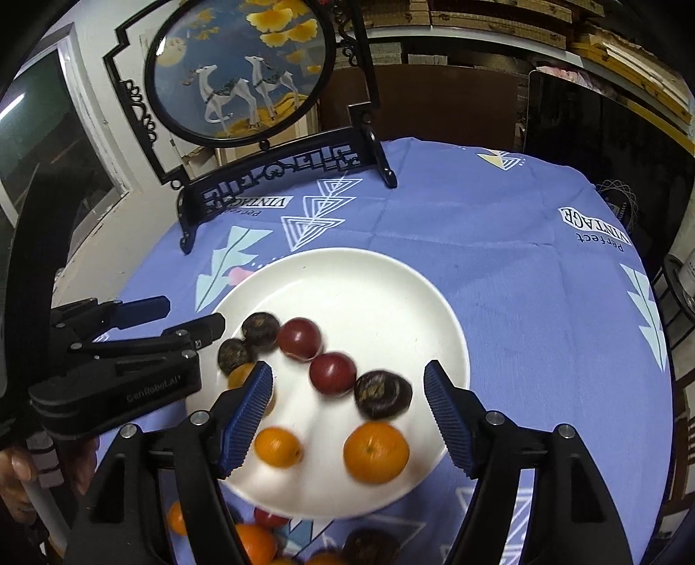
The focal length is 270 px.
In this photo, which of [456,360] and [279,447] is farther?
[456,360]

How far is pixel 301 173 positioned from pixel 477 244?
322 mm

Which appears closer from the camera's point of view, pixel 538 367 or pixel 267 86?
pixel 538 367

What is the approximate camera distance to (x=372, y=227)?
1.152 ft

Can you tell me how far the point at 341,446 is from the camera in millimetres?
191

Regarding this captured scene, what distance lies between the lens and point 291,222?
0.392 m

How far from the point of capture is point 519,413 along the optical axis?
18.0 cm

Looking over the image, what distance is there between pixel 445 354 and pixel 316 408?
0.118 m

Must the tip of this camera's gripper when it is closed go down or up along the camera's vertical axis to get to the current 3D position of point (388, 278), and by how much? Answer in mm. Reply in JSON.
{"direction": "up", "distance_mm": 54}

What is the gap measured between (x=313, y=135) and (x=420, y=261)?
0.918 ft

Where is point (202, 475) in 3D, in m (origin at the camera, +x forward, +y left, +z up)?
(0.051, 0.039, -0.047)

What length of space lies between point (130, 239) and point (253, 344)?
3.992 ft

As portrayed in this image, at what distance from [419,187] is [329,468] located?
0.397m

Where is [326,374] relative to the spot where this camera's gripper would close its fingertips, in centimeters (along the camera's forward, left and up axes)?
(6.7, 1.8, -2.3)

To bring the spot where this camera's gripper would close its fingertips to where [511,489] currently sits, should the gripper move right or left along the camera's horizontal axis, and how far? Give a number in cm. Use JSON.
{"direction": "right", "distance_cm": 4.0}

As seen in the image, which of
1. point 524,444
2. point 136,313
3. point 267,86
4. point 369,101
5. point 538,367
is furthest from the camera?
point 369,101

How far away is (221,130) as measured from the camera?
0.335m

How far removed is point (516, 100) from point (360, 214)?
90.5 cm

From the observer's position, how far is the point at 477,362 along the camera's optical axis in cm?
21.7

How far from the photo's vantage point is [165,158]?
0.990 meters

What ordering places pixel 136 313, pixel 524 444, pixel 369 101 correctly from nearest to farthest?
1. pixel 524 444
2. pixel 136 313
3. pixel 369 101

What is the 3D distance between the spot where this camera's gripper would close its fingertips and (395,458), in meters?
0.078

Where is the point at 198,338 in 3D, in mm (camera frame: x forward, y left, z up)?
(135, 86, -24)

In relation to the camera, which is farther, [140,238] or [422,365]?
[140,238]

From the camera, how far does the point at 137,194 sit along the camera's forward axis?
91.4 cm

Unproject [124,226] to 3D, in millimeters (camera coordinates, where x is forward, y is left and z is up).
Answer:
(895, 1054, 325)

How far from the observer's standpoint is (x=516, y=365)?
0.673 ft
